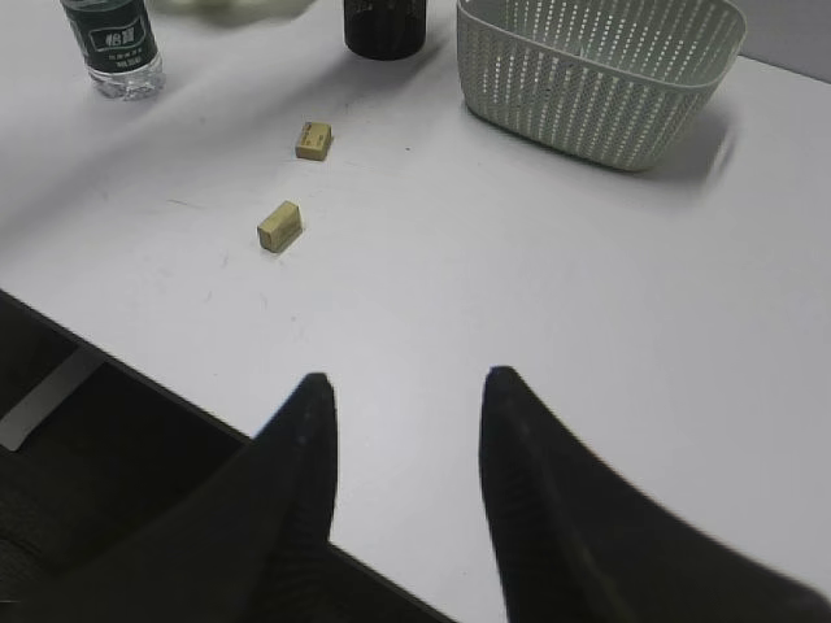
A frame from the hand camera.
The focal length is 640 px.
In reality, one of the erasers is 3.6 centimeters wide.
